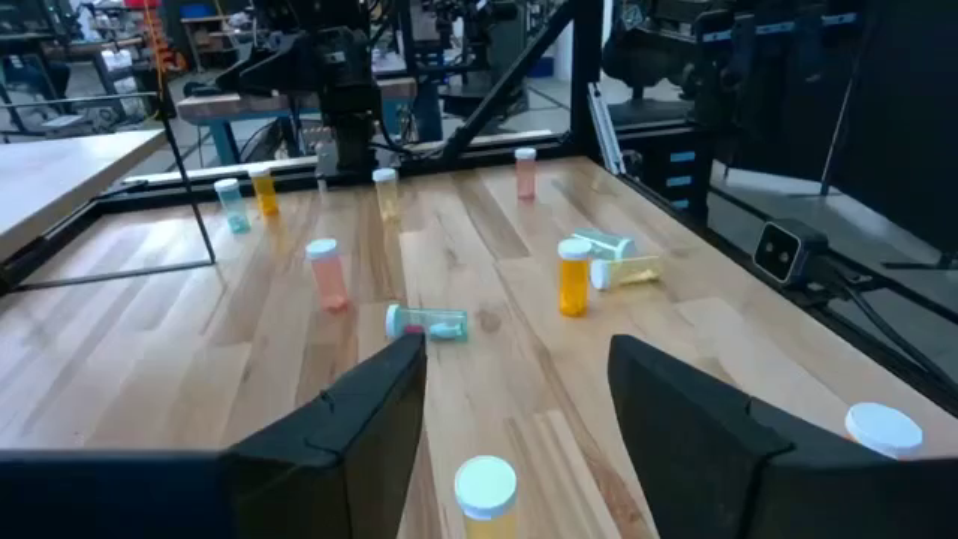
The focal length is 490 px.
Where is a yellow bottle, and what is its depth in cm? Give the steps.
Position in the image: (574, 247)
Opposite edges: (574, 238), (574, 316)
Size in the image = 316 − 238 = 78 px
Actual size ≈ 6.6 cm
Distance = focal length × actual size ÷ size in the image = 490 × 6.6 ÷ 78 = 41.5 cm
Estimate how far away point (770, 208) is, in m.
2.666
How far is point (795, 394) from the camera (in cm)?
31.4
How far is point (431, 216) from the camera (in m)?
0.606
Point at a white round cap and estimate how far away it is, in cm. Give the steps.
Position in the image: (487, 481)
Opposite edges: (455, 488), (515, 488)
Size in the image = 515 − 455 = 60 px
Actual size ≈ 2.5 cm
Distance = focal length × actual size ÷ size in the image = 490 × 2.5 ÷ 60 = 20.4 cm
